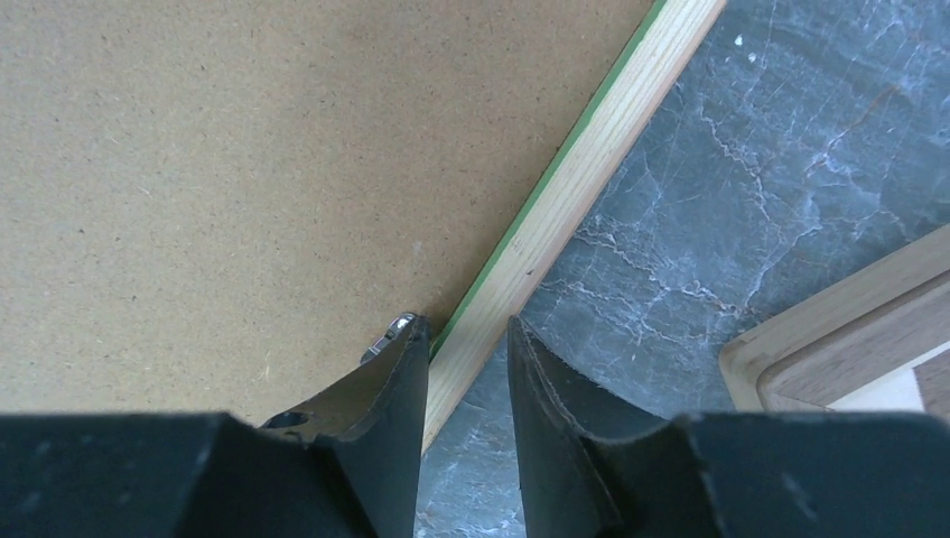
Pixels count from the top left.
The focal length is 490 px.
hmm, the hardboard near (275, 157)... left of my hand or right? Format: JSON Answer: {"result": "left"}
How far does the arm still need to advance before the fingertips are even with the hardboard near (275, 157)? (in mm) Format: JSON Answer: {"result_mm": 29}
